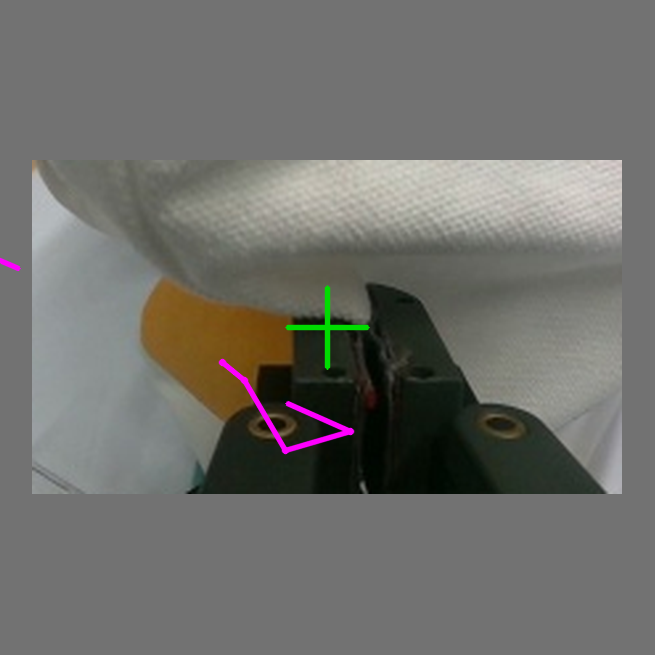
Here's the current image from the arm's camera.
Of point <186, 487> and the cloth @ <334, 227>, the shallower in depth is the cloth @ <334, 227>.
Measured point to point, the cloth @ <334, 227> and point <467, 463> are 0.041 m apart.
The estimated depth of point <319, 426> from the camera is 0.074 m.
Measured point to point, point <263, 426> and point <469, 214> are 0.048 m apart.
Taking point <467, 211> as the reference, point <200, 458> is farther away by 0.146 m.
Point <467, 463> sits 0.071 m from the camera.
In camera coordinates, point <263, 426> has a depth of 0.075 m.
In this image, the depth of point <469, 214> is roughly 0.093 m.
